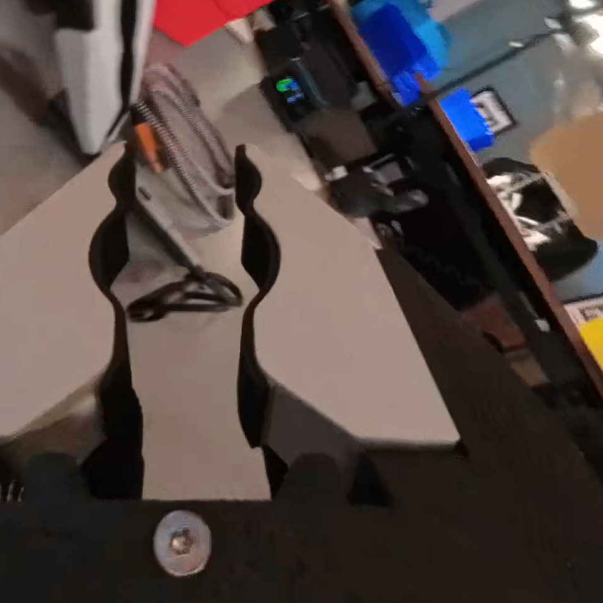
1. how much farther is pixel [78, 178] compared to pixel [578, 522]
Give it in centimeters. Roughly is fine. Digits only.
3
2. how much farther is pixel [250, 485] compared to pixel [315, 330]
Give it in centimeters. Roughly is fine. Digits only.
18
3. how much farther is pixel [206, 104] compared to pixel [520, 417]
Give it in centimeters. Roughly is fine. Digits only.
31
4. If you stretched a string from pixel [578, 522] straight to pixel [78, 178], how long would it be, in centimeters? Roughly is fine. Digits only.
10
